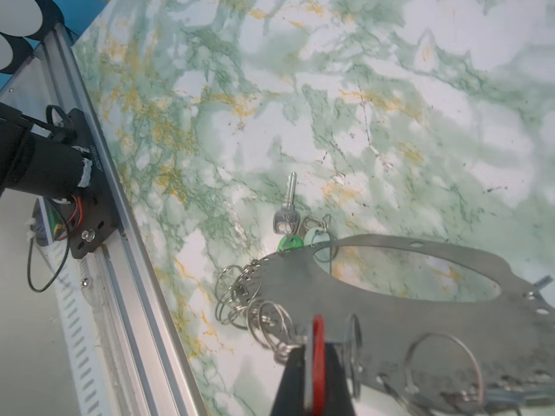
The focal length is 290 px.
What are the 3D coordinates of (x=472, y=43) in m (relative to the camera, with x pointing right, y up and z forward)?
(0.154, 0.122, 0.210)

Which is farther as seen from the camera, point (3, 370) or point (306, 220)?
point (3, 370)

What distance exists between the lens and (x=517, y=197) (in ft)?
0.587

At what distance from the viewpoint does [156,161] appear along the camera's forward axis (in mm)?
348

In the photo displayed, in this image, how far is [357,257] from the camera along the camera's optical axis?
22.1 cm

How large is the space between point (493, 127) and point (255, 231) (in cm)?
20.3

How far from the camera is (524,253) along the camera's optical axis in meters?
0.172

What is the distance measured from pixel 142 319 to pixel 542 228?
346 millimetres

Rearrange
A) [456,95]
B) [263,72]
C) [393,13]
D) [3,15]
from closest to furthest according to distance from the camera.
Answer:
[456,95] → [393,13] → [263,72] → [3,15]

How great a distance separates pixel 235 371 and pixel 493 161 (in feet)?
0.824

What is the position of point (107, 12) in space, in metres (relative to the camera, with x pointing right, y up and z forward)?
(-0.261, 0.286, 0.471)

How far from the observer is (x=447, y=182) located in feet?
0.659

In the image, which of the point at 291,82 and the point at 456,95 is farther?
the point at 291,82

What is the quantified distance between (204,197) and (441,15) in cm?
26.6

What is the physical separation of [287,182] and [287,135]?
0.045 meters

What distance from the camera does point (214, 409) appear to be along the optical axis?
0.829 ft

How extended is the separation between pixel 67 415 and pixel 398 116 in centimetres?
42.4

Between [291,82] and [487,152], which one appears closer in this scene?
[487,152]

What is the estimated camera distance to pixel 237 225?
0.279 m

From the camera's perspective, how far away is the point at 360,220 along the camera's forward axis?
0.225 meters

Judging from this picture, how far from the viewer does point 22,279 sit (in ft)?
1.363

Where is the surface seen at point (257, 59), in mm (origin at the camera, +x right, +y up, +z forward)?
(-19, 150, 309)

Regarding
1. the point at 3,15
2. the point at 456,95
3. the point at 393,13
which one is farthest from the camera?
the point at 3,15
